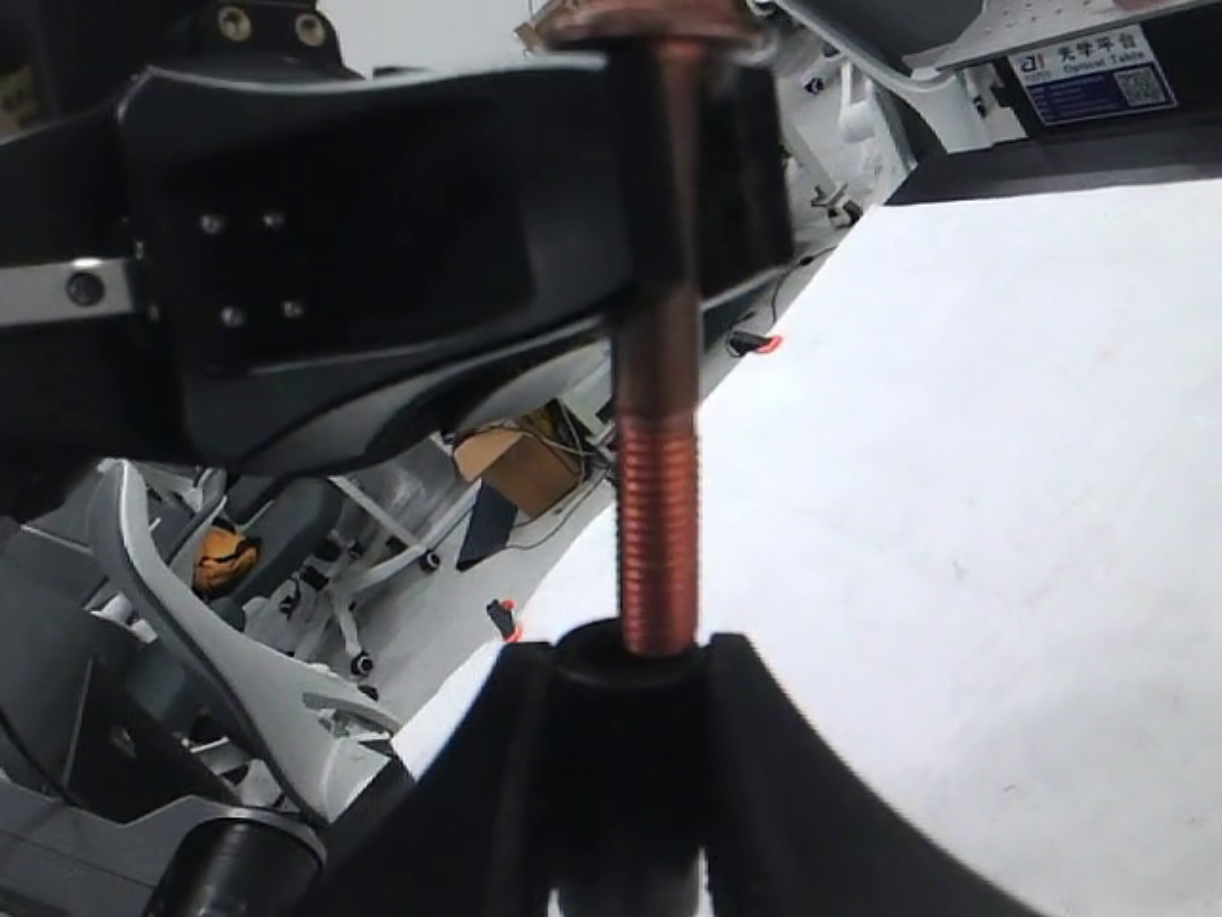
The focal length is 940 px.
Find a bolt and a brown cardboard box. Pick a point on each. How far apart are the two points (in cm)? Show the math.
Bolt: pixel (86, 291), depth: about 13.8 cm
Brown cardboard box: pixel (527, 472), depth: about 245.4 cm
Difference in the image plane: about 22.5 cm
Depth difference = 245.4 - 13.8 = 231.6 cm
Straight-line distance = sqrt(difference in the image plane^2 + depth difference^2) = sqrt(22.5^2 + 231.6^2) = 232.7 cm
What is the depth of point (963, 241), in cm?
70.2
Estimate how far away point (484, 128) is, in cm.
10.6
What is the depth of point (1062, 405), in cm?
51.2
